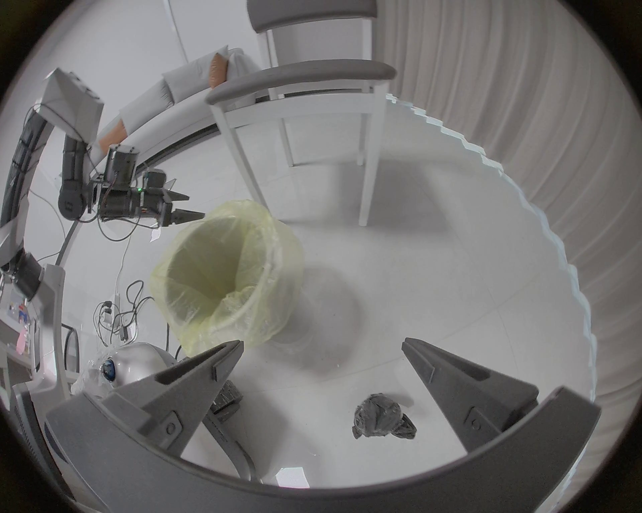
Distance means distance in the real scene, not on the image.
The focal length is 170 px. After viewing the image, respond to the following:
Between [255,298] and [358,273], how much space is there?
1.070 feet

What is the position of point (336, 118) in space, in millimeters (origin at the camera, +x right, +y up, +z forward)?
(127, 1038, 1081)

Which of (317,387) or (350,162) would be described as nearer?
(317,387)

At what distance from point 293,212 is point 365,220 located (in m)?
0.264

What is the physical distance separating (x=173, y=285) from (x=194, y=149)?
161.6 centimetres

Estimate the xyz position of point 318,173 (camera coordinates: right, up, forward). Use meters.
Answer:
(-0.005, 0.374, 0.729)

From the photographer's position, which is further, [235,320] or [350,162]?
[350,162]

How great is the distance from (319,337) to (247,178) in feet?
1.529

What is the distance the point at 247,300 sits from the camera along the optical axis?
22.8 cm

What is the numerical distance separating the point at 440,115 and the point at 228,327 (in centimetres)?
182.0

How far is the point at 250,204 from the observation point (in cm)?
28.2

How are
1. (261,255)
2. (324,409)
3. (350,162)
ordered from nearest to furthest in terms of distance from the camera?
(261,255), (324,409), (350,162)

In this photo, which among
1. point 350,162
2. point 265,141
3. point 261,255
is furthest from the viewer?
point 265,141

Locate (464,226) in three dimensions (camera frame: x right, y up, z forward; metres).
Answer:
(0.539, 0.116, 0.526)

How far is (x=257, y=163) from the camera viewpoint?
0.844 meters

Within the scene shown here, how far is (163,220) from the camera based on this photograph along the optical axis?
0.792 feet

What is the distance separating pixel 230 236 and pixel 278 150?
2.641 ft

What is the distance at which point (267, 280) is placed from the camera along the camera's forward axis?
237 millimetres

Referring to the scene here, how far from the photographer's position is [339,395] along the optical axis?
0.340m

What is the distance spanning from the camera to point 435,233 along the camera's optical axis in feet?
1.717

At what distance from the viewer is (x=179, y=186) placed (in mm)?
880

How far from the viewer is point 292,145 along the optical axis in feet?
2.980
